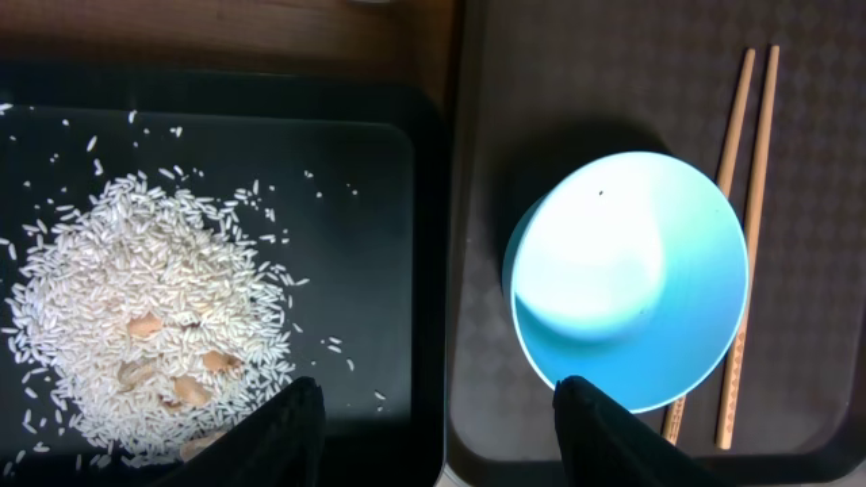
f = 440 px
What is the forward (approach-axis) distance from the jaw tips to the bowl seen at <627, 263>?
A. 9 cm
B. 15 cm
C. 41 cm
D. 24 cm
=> B. 15 cm
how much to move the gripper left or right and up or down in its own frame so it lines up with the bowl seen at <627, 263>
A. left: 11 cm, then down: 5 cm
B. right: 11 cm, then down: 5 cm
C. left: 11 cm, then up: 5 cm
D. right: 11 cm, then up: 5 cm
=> B. right: 11 cm, then down: 5 cm
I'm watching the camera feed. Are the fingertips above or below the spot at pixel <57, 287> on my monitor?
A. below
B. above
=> A. below
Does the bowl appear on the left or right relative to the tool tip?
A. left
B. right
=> B. right
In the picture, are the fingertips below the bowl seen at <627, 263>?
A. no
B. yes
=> B. yes
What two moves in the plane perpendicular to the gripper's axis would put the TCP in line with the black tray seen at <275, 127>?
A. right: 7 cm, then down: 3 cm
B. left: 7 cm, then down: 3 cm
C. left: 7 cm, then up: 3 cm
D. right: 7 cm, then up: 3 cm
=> C. left: 7 cm, then up: 3 cm
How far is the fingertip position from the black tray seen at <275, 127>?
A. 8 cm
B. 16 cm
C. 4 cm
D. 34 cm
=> B. 16 cm
